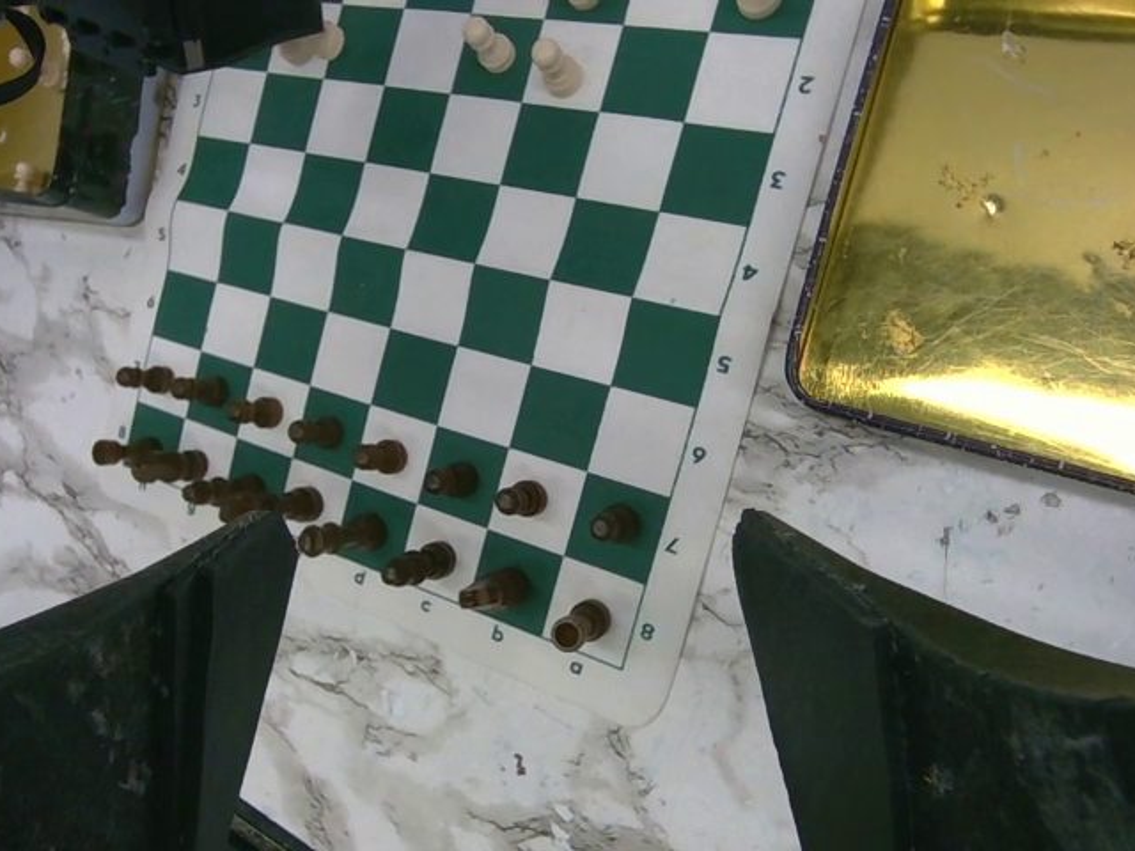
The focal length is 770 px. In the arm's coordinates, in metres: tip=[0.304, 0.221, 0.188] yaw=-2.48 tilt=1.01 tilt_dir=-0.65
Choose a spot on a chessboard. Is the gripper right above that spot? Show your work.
Chessboard: pixel (483, 213)
Where the gripper would land: (688, 509)
Offset right in the picture: about -0.086 m
Offset up in the picture: about 0.132 m
Picture right, in the arm's axes = (cos(yaw), sin(yaw)) = (cos(-2.48), sin(-2.48)) = (-0.789, -0.614)
Picture up, in the arm's axes = (-sin(yaw), cos(yaw)) = (0.614, -0.789)
Move = offset right * picture right + offset up * picture up = -0.086 * (-0.789, -0.614) + 0.132 * (0.614, -0.789) = (0.149, -0.051) m
Target = tip + move = (0.304, 0.221) + (0.149, -0.051) = (0.453, 0.170) m
Length of the move = sqrt(0.149^2 + (-0.051)^2) = 0.157 m
Lined up (within 0.02 m)? 0.157 >= 0.02, so no
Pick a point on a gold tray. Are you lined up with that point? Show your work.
Gold tray: pixel (1041, 311)
Where the gripper would land: (688, 509)
Offset right in the picture: about 0.124 m
Offset up in the picture: about 0.067 m
Picture right, in the arm's axes = (cos(yaw), sin(yaw)) = (cos(-2.48), sin(-2.48)) = (-0.789, -0.614)
Picture up, in the arm's axes = (-sin(yaw), cos(yaw)) = (0.614, -0.789)
Move = offset right * picture right + offset up * picture up = 0.124 * (-0.789, -0.614) + 0.067 * (0.614, -0.789) = (-0.057, -0.129) m
Target = tip + move = (0.304, 0.221) + (-0.057, -0.129) = (0.247, 0.092) m
Length of the move = sqrt((-0.057)^2 + (-0.129)^2) = 0.141 m
Lined up (within 0.02 m)? 0.141 >= 0.02, so no
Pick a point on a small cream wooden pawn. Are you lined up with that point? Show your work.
Small cream wooden pawn: pixel (555, 62)
Where the gripper would land: (688, 509)
Offset right in the picture: about -0.044 m
Offset up in the picture: about 0.184 m
Picture right, in the arm's axes = (cos(yaw), sin(yaw)) = (cos(-2.48), sin(-2.48)) = (-0.789, -0.614)
Picture up, in the arm's axes = (-sin(yaw), cos(yaw)) = (0.614, -0.789)
Move = offset right * picture right + offset up * picture up = -0.044 * (-0.789, -0.614) + 0.184 * (0.614, -0.789) = (0.148, -0.118) m
Target = tip + move = (0.304, 0.221) + (0.148, -0.118) = (0.452, 0.103) m
Length of the move = sqrt(0.148^2 + (-0.118)^2) = 0.189 m
Lined up (within 0.02 m)? 0.189 >= 0.02, so no
